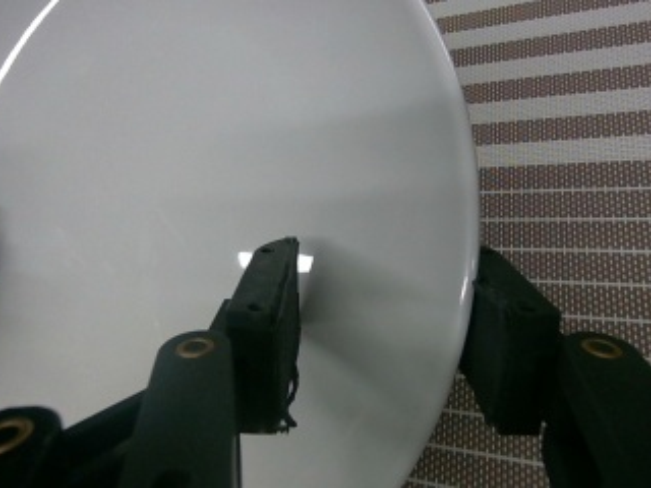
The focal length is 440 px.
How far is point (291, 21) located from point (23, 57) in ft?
0.392

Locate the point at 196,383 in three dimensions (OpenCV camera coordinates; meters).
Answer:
(-0.018, 0.019, 0.061)

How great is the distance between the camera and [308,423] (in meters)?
0.088

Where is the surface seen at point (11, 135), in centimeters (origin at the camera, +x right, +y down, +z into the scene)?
(-11.6, -4.0, 16.4)

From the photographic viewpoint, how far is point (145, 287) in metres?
0.129

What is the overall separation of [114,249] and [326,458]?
0.093 m

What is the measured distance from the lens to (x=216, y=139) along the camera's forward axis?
0.118m

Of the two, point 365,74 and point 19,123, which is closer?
point 365,74

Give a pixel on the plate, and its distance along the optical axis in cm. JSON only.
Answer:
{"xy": [188, 131], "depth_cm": 12.4}

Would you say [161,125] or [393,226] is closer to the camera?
[393,226]

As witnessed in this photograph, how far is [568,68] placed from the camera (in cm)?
18.9

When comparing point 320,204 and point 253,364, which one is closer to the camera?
point 253,364

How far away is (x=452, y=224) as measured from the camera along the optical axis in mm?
84

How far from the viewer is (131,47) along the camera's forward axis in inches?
5.39

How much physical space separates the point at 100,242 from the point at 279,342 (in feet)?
0.310

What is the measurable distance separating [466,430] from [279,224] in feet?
0.353

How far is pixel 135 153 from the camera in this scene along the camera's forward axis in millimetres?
137

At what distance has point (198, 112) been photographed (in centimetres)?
12.1
